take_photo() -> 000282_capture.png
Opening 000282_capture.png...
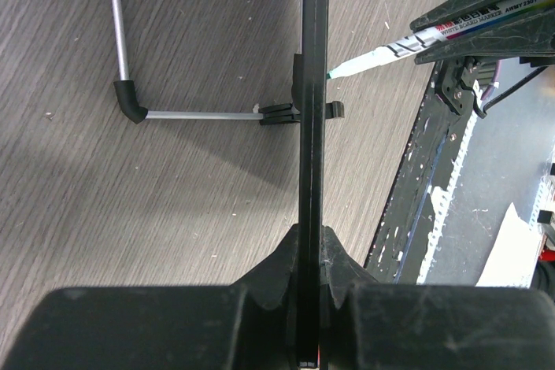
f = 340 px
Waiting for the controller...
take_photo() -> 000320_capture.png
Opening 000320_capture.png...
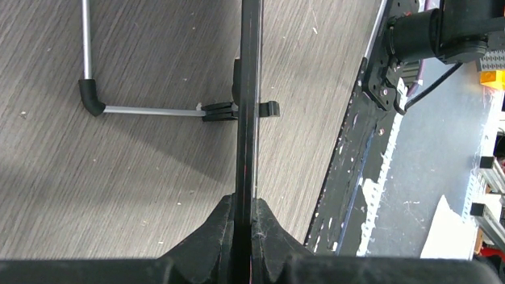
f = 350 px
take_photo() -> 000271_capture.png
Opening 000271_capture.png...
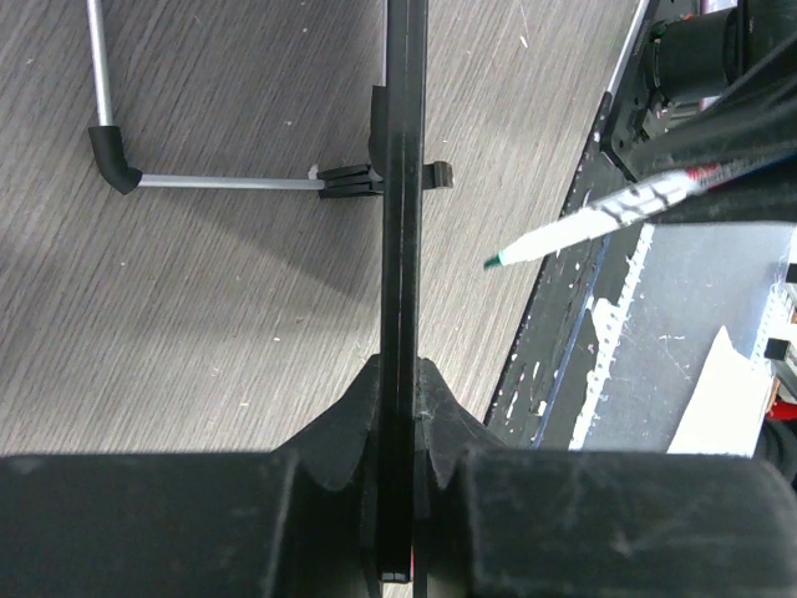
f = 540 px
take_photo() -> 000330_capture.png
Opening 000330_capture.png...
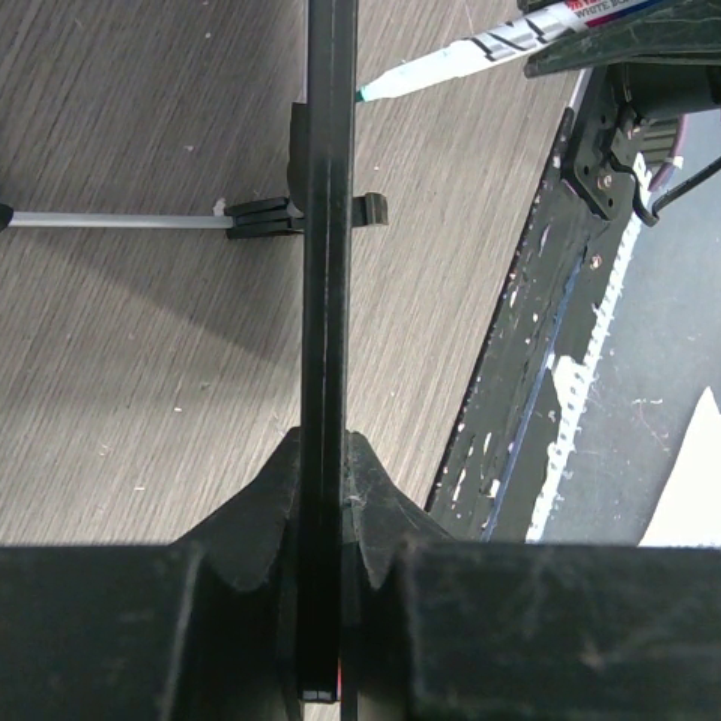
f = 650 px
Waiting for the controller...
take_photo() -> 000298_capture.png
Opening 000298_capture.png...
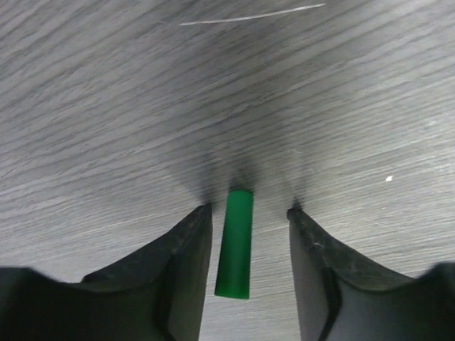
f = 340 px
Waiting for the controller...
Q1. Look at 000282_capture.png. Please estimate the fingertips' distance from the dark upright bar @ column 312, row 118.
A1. Distance is 3.1 inches.

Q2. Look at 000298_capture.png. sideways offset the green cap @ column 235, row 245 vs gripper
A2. Should be 0.2 inches to the left.

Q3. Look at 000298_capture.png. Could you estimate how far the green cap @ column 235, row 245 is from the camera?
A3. About 5.1 inches.

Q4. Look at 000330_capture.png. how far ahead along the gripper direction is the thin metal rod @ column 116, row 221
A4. 4.4 inches or so.

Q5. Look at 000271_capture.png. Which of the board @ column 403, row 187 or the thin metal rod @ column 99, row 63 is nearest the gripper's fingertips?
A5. I'd say the board.

